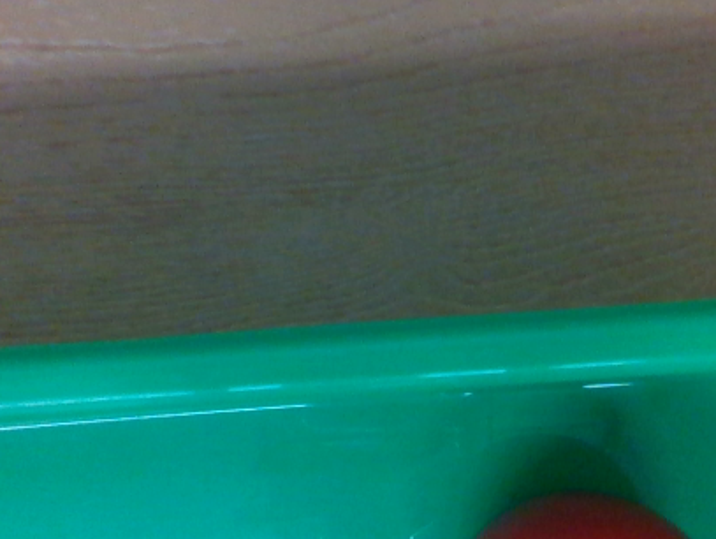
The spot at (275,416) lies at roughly 33 centimeters from the camera.
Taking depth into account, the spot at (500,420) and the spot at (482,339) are 13 centimeters apart.
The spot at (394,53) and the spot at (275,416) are 12 centimeters apart.
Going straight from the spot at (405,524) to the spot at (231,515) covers 5 centimeters.
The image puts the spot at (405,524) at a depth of 33 centimeters.
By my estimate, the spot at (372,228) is 33 centimeters from the camera.
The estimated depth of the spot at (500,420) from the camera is 33 centimeters.
